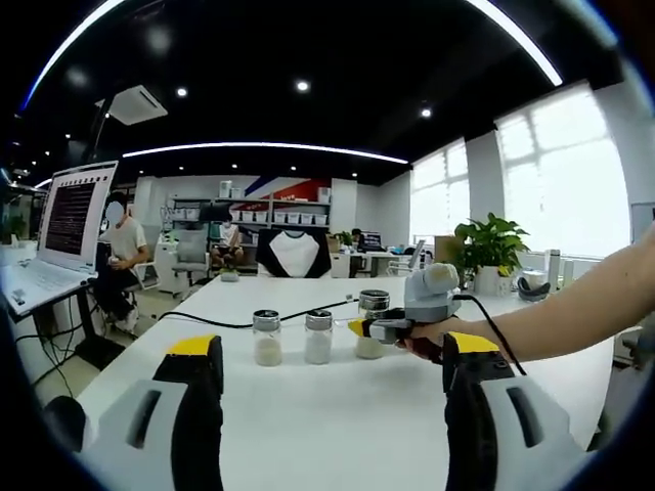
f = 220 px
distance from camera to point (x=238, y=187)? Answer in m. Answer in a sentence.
The z-distance from the camera to point (x=238, y=187) is 4.908 meters.

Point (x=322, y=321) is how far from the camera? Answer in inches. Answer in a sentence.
Point (x=322, y=321) has a depth from the camera of 12.6 inches.

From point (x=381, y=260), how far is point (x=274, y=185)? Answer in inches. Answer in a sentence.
In the real scene, point (x=381, y=260) and point (x=274, y=185) are separated by 126.2 inches, point to point.

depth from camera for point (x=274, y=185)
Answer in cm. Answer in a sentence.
Point (x=274, y=185) appears at a camera distance of 509.2 centimeters.

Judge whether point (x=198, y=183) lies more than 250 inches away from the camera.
No

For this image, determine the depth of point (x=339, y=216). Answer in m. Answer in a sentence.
The distance between the lens and point (x=339, y=216) is 5.113 meters.

